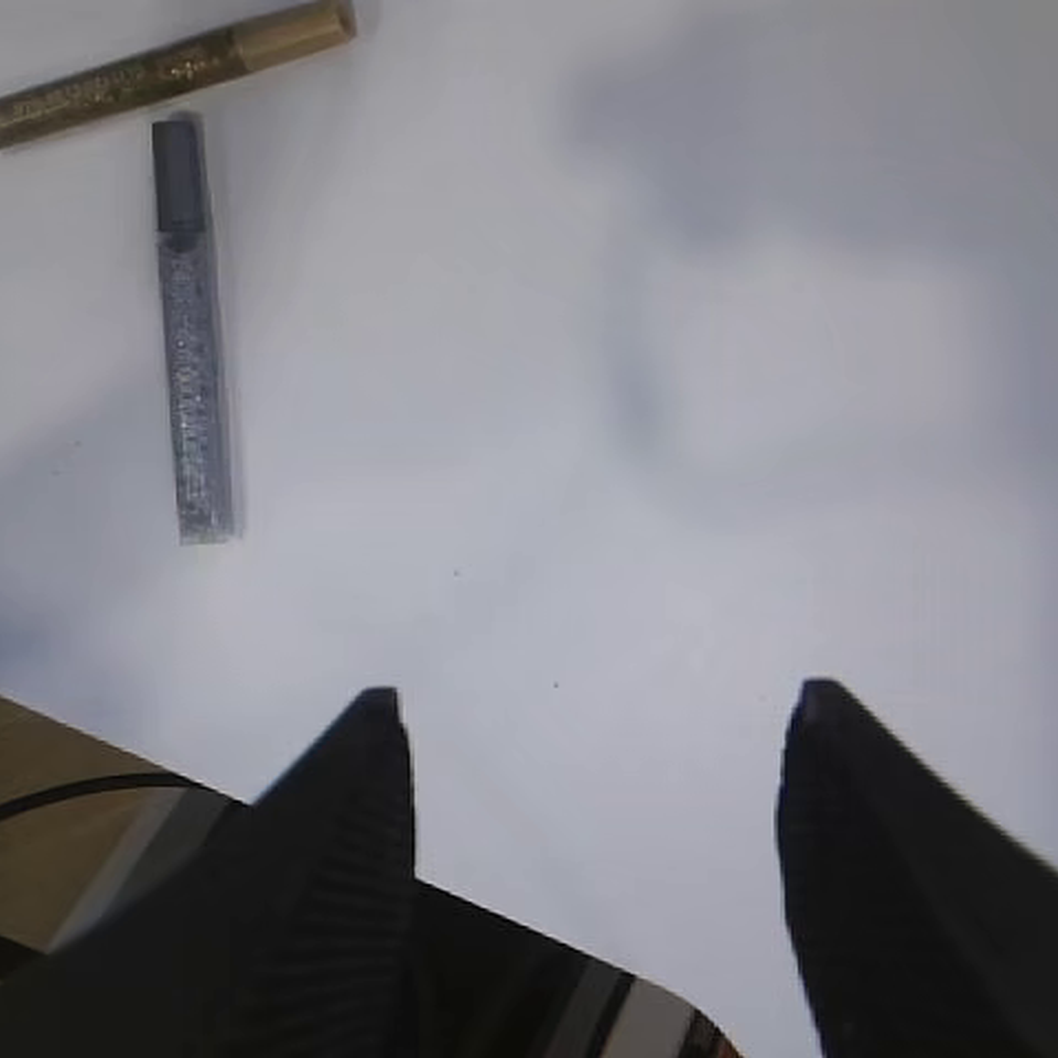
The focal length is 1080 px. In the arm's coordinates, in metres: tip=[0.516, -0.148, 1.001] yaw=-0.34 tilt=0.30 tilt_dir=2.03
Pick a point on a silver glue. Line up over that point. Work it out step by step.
Silver glue: pixel (190, 331)
Spot straight below the gripper: (727, 424)
Gap right in the picture: about -0.167 m
Gap up in the picture: about 0.025 m
Picture right, in the arm's axes = (cos(yaw), sin(yaw)) = (cos(-0.34), sin(-0.34)) = (0.943, -0.333)
Picture up, in the arm's axes = (-sin(yaw), cos(yaw)) = (0.333, 0.943)
Move = gap right * picture right + gap up * picture up = -0.167 * (0.943, -0.333) + 0.025 * (0.333, 0.943) = (-0.149, 0.079) m
Target = tip + move = (0.516, -0.148) + (-0.149, 0.079) = (0.367, -0.069) m
Distance to move = sqrt((-0.149)^2 + 0.079^2) = 0.169 m
Lined up before moving (within 0.02 m)? 0.169 >= 0.02, so no
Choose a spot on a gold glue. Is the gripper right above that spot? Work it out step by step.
Gold glue: pixel (162, 73)
Spot straight below the gripper: (727, 424)
Gap right in the picture: about -0.173 m
Gap up in the picture: about 0.101 m
Picture right, in the arm's axes = (cos(yaw), sin(yaw)) = (cos(-0.34), sin(-0.34)) = (0.943, -0.333)
Picture up, in the arm's axes = (-sin(yaw), cos(yaw)) = (0.333, 0.943)
Move = gap right * picture right + gap up * picture up = -0.173 * (0.943, -0.333) + 0.101 * (0.333, 0.943) = (-0.130, 0.153) m
Target = tip + move = (0.516, -0.148) + (-0.130, 0.153) = (0.386, 0.005) m
Distance to move = sqrt((-0.130)^2 + 0.153^2) = 0.201 m
Lined up (within 0.02 m)? 0.201 >= 0.02, so no
